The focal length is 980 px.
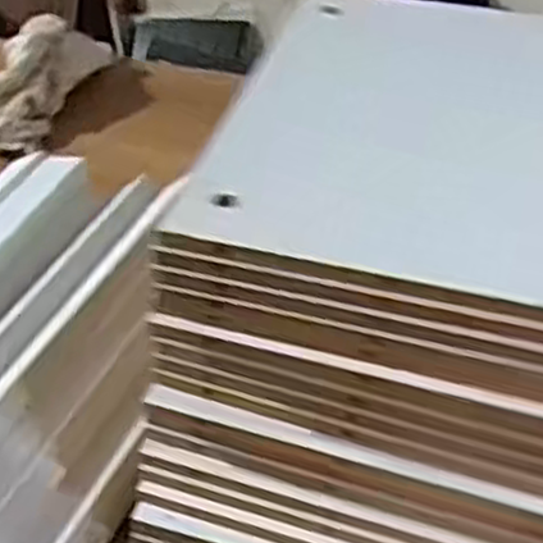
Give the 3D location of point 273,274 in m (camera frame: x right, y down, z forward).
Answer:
(0.001, 0.002, 0.599)

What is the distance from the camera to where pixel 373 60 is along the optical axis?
0.879 metres

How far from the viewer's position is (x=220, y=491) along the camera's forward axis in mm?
677

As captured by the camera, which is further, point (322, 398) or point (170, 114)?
point (170, 114)

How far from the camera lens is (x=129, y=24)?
9.214 ft

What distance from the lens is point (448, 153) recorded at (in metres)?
0.966

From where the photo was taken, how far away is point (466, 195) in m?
0.993

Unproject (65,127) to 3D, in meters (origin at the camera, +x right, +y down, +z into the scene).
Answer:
(-0.266, -0.187, 1.255)

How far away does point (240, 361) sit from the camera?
628mm

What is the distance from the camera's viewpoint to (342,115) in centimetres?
87.8

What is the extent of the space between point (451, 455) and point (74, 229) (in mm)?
500

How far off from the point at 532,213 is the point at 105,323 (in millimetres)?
456

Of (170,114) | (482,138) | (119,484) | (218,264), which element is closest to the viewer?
(218,264)

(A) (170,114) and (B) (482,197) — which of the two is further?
(A) (170,114)

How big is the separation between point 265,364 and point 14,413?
24.2 centimetres

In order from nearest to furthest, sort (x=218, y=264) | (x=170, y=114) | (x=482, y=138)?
1. (x=218, y=264)
2. (x=482, y=138)
3. (x=170, y=114)

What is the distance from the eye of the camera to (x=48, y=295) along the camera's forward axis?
89.2 centimetres

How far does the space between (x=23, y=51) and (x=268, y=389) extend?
79.2 cm

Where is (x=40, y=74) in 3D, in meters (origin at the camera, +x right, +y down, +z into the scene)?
(-0.300, -0.255, 1.256)

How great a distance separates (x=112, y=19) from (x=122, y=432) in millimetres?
2245

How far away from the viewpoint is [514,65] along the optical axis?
0.966 metres

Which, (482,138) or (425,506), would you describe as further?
(482,138)

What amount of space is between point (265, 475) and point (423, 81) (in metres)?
0.433
